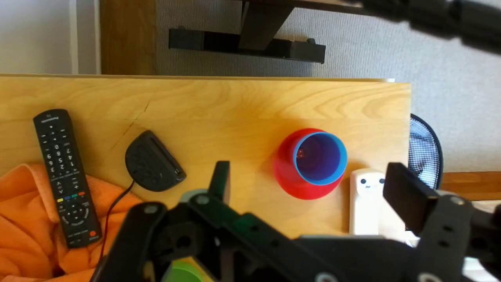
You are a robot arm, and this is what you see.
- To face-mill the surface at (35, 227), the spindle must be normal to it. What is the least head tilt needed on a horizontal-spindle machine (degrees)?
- about 71°
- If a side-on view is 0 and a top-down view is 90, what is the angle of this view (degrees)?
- about 82°
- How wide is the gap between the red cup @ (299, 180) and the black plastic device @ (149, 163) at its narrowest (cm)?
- about 15 cm
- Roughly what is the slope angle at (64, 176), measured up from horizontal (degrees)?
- about 10°
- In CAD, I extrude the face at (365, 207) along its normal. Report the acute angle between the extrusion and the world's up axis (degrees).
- about 14°
